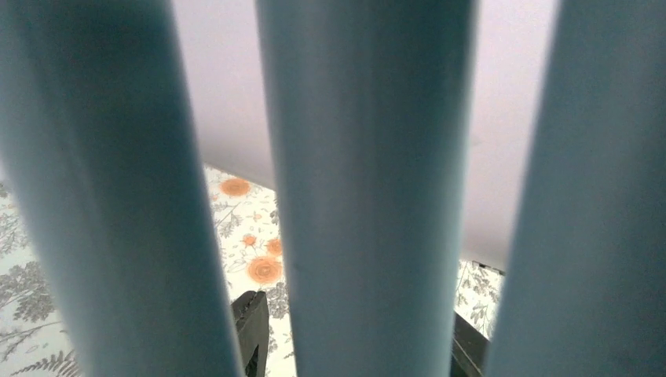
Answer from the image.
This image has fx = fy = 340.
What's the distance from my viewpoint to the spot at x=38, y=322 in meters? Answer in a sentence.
From where the picture was taken, the spot at x=38, y=322 is about 0.324 m away.
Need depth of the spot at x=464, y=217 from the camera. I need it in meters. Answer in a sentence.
From the viewpoint of this photo, the spot at x=464, y=217 is 0.526 m away.
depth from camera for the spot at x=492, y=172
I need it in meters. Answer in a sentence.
The distance from the camera to the spot at x=492, y=172 is 0.476 m.
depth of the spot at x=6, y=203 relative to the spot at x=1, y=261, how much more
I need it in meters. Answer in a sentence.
The spot at x=6, y=203 is more remote from the camera than the spot at x=1, y=261 by 0.069 m.
